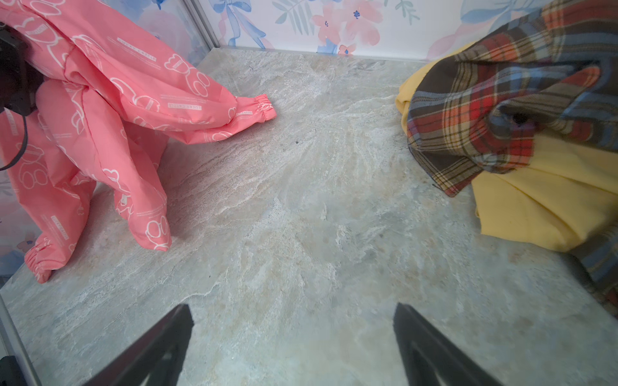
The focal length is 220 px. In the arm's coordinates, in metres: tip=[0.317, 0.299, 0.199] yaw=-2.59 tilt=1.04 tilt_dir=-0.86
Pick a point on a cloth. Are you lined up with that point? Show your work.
Cloth: at (123, 95)
Spot straight below the gripper: (331, 328)
Offset right in the image ≈ -0.224 m
Offset up in the image ≈ 0.240 m
Image right, in the arm's axes = (cos(yaw), sin(yaw)) = (cos(-2.59), sin(-2.59)) = (-0.852, -0.524)
Image up, in the arm's axes = (-sin(yaw), cos(yaw)) = (0.524, -0.852)
Move = offset right × image right + offset up × image up = -0.224 × (-0.852, -0.524) + 0.240 × (0.524, -0.852) = (0.317, -0.087) m
New position = tip + move = (0.317, 0.299) + (0.317, -0.087) = (0.634, 0.212) m
Length of the move = √(0.317² + (-0.087)²) = 0.329 m
Lined up (within 0.02 m)? 0.329 ≥ 0.02, so no
